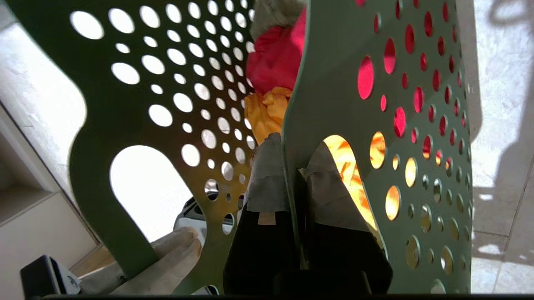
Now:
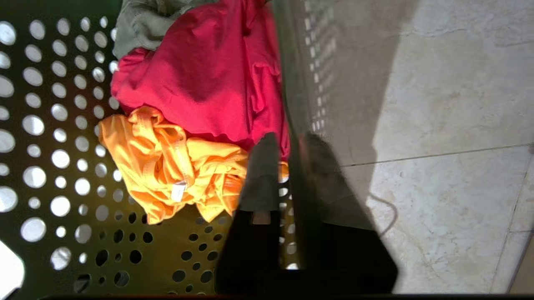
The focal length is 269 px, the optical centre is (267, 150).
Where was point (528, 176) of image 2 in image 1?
out of view
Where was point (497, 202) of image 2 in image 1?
out of view
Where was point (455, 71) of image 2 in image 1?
out of view
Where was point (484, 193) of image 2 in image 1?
out of view
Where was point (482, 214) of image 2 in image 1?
out of view
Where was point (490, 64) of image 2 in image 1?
out of view
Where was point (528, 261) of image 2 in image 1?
out of view
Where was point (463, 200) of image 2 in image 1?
out of view
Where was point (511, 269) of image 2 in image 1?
out of view
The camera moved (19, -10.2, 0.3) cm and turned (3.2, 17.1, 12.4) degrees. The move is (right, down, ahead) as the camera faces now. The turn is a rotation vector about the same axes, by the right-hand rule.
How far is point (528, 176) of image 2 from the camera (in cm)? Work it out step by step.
Same point in image 1: out of view, so can't triangulate
Depth ≈ 42.7 cm
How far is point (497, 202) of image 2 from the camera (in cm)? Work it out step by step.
Same point in image 1: out of view, so can't triangulate
Depth ≈ 46.1 cm
